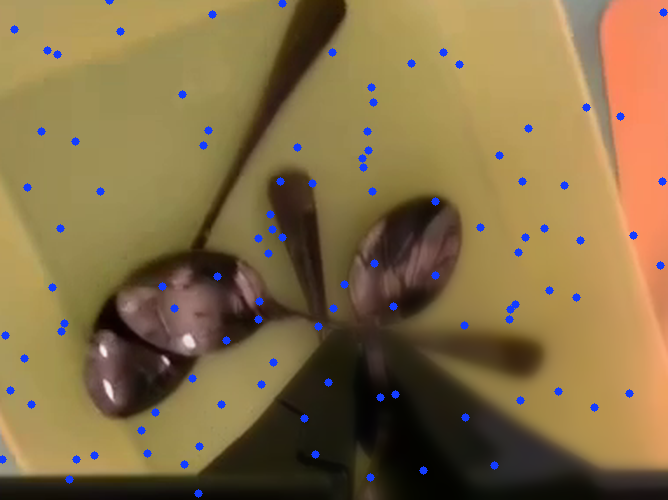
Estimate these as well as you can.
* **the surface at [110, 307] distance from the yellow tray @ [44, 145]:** 6.1 cm
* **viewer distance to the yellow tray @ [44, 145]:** 19.4 cm
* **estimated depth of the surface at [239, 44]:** 20.5 cm
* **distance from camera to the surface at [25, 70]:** 18.8 cm
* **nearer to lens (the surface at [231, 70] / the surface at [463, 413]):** the surface at [463, 413]
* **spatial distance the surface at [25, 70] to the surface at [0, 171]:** 3.5 cm
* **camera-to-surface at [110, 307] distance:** 19.1 cm
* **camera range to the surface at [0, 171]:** 19.1 cm
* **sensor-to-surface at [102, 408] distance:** 18.5 cm
